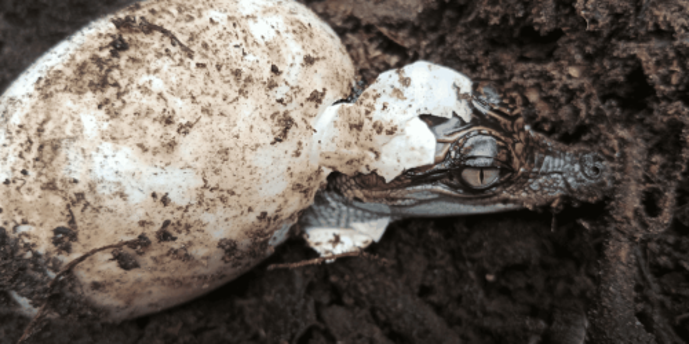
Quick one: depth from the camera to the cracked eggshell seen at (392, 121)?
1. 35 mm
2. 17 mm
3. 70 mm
3
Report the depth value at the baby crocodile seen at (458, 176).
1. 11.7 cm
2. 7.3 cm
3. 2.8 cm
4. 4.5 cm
2
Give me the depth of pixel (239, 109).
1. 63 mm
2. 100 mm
1
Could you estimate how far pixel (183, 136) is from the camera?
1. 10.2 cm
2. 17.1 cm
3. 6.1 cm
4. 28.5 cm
3
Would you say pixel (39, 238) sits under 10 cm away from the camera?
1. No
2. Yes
2
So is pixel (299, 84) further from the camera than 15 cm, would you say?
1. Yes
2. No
2
